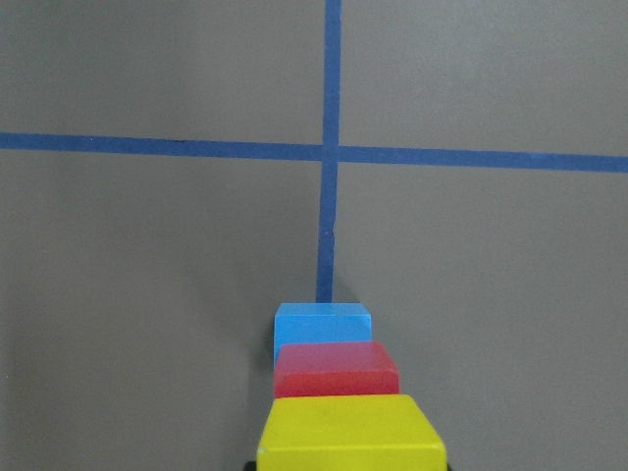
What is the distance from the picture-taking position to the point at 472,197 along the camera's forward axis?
27.6 centimetres

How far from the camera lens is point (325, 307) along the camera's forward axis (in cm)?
25.3

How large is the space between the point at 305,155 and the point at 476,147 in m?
0.104

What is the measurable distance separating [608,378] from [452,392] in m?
0.095

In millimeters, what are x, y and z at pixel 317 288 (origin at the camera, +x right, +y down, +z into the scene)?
(2, 31, 277)

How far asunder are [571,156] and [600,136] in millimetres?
21

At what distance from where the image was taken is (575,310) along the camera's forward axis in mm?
275

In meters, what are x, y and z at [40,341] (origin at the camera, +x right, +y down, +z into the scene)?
(-0.168, 0.064, 0.279)

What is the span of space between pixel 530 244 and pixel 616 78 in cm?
11.5

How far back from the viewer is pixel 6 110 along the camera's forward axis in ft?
0.922

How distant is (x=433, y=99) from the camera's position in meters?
0.277

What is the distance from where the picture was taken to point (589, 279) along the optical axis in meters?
0.275

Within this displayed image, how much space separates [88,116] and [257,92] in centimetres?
10.5

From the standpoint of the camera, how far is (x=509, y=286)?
27.5 centimetres

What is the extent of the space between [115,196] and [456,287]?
8.49 inches

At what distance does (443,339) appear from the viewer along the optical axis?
0.905 feet

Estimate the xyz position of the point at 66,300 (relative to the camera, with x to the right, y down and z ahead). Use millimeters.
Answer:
(-152, 39, 279)

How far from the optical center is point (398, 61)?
0.911 ft
